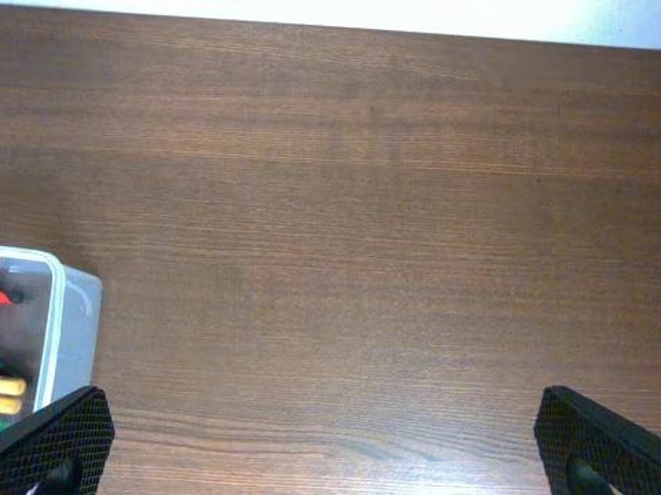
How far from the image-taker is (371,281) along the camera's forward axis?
0.43 m

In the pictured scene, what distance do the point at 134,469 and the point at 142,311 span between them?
0.14 metres

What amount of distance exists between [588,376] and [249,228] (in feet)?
1.16

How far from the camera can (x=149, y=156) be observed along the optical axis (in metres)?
0.43

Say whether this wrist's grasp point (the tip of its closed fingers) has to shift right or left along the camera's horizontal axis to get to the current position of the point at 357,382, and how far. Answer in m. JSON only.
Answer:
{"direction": "right", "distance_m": 0.027}

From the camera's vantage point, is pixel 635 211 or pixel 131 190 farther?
pixel 635 211

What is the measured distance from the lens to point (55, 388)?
0.31 m

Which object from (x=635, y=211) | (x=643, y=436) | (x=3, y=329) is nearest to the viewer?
(x=643, y=436)

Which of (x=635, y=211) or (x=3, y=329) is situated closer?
(x=3, y=329)

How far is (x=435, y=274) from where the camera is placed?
1.425 ft

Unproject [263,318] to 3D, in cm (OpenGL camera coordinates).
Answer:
(-6.3, -6.6, -41.6)

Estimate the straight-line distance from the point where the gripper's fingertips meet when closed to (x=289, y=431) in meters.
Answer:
0.34

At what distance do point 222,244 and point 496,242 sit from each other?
0.875 feet

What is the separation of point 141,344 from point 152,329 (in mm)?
17

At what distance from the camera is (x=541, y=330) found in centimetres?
43.4

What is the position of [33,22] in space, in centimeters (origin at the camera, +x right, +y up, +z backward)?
(-30.3, 23.0, -44.2)

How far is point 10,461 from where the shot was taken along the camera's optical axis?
65 millimetres

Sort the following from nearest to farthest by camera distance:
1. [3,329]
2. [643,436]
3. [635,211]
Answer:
[643,436]
[3,329]
[635,211]

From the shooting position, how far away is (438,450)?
0.41m

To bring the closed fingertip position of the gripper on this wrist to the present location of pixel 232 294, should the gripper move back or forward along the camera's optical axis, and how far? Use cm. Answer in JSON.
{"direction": "forward", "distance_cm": 32.2}

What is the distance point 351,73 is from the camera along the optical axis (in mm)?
459

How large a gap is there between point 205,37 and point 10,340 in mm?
347

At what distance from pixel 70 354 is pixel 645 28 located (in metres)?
0.62

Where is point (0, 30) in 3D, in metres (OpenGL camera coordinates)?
(-0.334, 0.220, -0.438)

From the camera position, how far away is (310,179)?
0.44m

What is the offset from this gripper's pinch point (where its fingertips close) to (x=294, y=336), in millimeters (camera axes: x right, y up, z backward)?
(-31, -48, -320)

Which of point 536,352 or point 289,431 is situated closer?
point 289,431
